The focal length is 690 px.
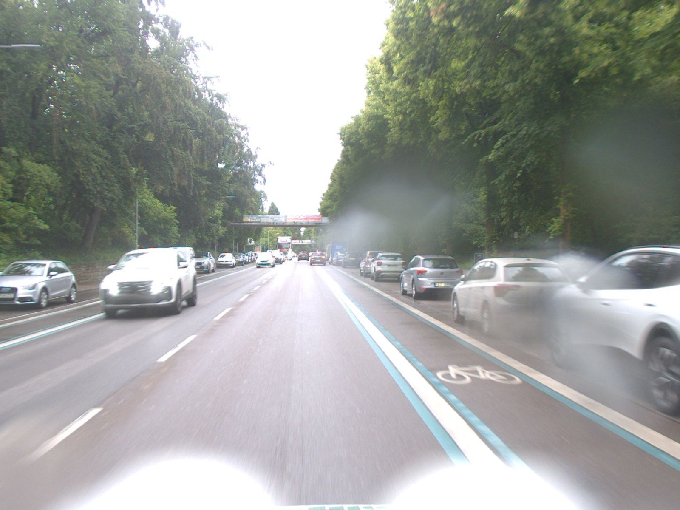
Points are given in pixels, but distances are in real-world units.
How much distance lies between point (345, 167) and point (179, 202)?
52.7 ft

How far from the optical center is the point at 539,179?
30.3 meters

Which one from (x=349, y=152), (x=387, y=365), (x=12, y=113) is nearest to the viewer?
(x=387, y=365)

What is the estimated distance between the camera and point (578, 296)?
9174mm

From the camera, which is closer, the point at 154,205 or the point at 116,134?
the point at 116,134

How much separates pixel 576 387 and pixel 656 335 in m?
1.13

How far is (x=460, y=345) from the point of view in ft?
37.3

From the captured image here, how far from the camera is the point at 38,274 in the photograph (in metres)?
21.3

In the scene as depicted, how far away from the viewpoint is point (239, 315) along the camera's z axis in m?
16.3

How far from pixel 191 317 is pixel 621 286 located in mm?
10762

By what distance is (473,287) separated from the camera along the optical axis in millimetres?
14210

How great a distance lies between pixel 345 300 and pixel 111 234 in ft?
96.6

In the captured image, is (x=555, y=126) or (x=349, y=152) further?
(x=349, y=152)

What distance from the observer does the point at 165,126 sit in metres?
35.8

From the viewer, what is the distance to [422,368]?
9.05 metres

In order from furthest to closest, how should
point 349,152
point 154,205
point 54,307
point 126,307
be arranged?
point 154,205 → point 349,152 → point 54,307 → point 126,307

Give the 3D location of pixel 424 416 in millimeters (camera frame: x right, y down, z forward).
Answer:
(793, 1443, 6466)

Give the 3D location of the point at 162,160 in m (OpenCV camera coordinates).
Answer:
(-9.68, -4.92, 37.11)

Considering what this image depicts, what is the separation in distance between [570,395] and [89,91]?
26.4 meters

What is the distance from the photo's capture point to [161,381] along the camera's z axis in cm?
795

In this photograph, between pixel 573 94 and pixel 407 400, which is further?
pixel 573 94

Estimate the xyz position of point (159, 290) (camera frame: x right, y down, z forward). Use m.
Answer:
(-4.55, 0.86, 17.19)

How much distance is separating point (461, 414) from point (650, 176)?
24.8 m
